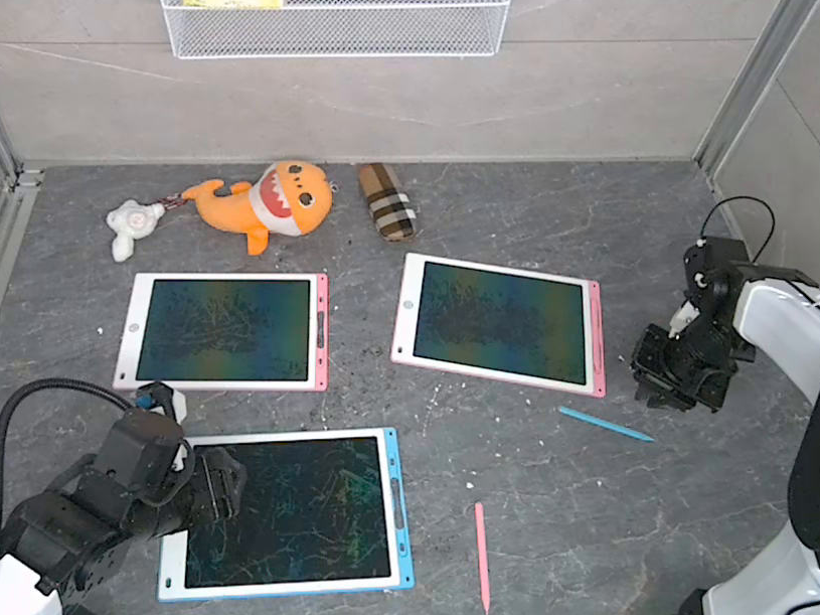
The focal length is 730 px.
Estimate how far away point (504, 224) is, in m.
1.15
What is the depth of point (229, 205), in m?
1.11
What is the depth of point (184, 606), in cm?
80.6
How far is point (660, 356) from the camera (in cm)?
82.9
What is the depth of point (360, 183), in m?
1.18
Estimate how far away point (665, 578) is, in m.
0.82
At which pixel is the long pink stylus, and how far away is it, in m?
(485, 558), 0.834 m
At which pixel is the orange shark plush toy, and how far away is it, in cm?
(292, 198), 107.3 cm
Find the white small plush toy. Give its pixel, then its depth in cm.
(130, 220), 109.9 cm
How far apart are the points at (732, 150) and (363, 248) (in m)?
0.65
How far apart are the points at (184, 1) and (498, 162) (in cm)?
60.2
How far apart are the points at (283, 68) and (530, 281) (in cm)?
49.1
